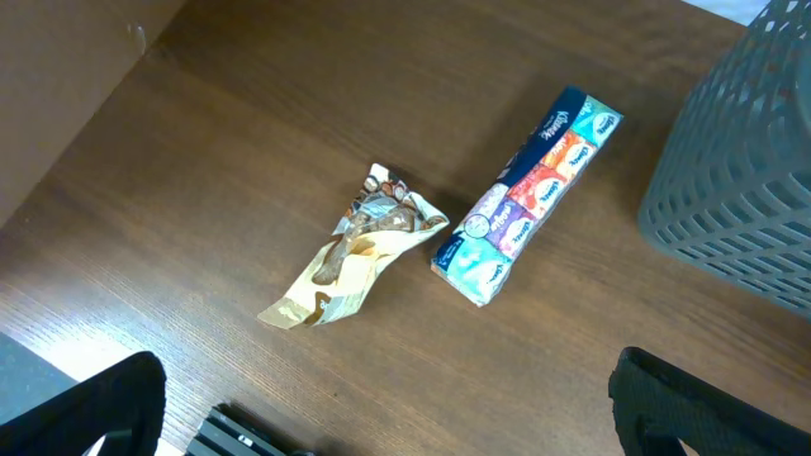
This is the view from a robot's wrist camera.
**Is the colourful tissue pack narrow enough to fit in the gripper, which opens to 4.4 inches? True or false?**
True.

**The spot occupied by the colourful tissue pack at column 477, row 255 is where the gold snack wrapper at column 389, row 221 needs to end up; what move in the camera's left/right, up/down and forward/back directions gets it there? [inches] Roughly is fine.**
4 inches to the right / 1 inch down / 1 inch back.

